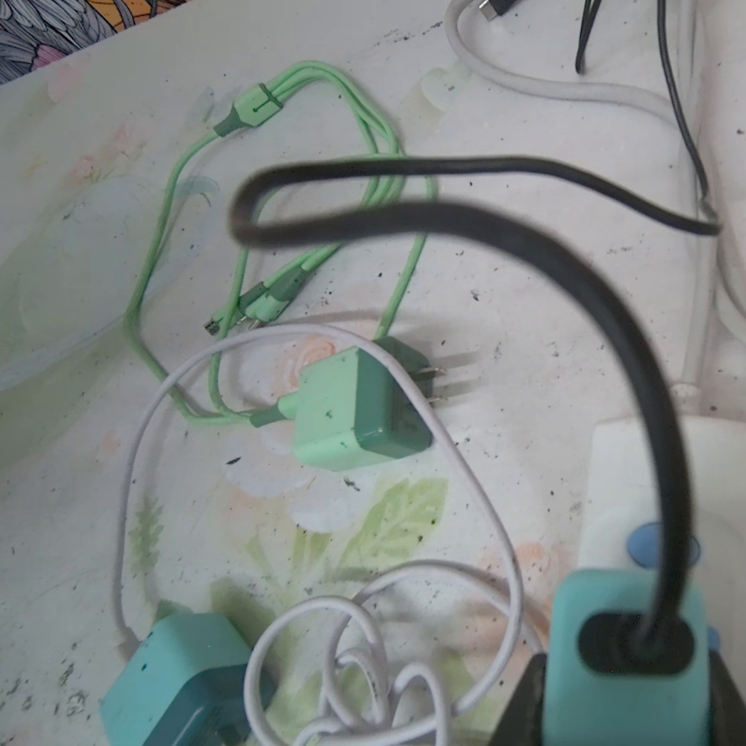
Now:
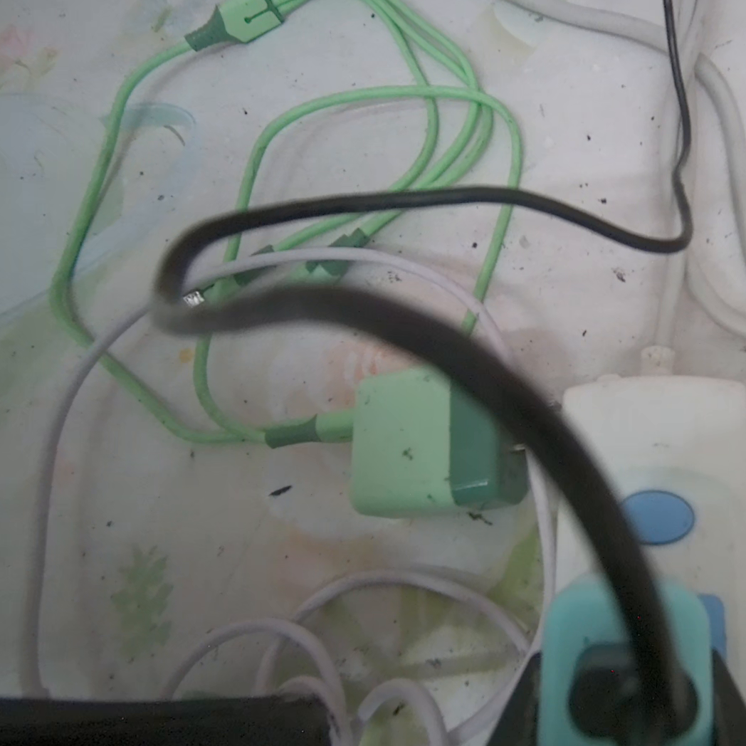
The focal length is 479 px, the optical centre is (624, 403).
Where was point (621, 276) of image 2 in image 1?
[476, 296]
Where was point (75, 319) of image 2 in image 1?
[137, 335]
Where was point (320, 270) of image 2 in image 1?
[278, 298]
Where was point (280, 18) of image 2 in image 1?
[279, 105]
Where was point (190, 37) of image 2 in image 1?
[216, 127]
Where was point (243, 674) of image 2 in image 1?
[195, 592]
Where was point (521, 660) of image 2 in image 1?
[363, 592]
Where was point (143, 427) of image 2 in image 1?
[161, 414]
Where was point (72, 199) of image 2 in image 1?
[142, 250]
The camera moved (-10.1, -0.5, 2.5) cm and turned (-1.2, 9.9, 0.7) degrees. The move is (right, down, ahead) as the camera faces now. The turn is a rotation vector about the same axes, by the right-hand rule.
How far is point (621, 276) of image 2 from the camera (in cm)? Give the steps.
Match in image 1: (476, 296)
Lens distortion: small, but non-square pixels can throw off triangulation
Depth by eye ≈ 17.2 cm
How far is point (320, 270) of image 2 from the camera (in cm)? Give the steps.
Match in image 1: (278, 298)
Lens distortion: small
Corrected for the turn = (278, 298) rotated by (1.2, -9.9, -0.7) degrees = (128, 275)
Parallax in x = 128 - 320 = -192 px
Pixels from centre = 128 - 624 = -496 px
Depth = (focal length · move right - pixels from centre · move ahead) / parallax = (479 · (-10.1) - (-496) · 2.5) / (-192) = (-4837.9 - (-1240)) / (-192) = -3597.9 / (-192) = 18.7 cm
